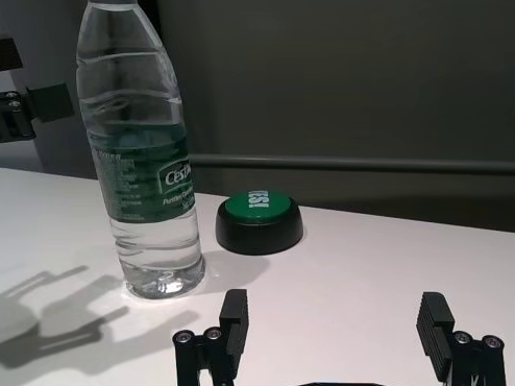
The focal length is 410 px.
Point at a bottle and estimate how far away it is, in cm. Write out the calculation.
Location: (143, 153)
Edge pixels: (93, 156), (186, 133)
Span in the image = √((186 - 93)² + (156 - 133)²) = 96 px
Real span ≈ 6.0 cm
Distance = focal length · real span / span in the image = 410 · 6.0 / 96 = 25.6 cm
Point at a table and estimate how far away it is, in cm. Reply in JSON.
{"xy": [440, 259], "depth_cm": 36.3}
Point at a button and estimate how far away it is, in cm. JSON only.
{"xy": [260, 218], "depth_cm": 36.4}
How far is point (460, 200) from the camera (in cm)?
87.6
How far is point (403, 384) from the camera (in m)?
0.243
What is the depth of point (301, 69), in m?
0.792
